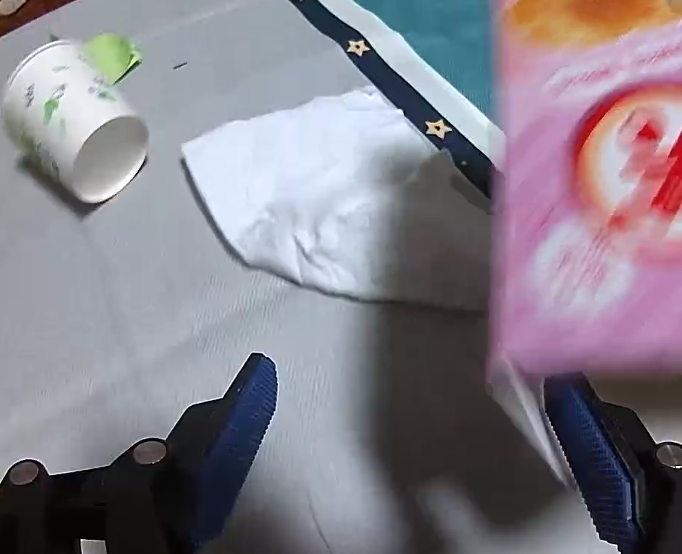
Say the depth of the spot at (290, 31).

30.7 centimetres

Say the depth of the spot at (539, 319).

9.2 centimetres

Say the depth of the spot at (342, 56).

29.4 centimetres

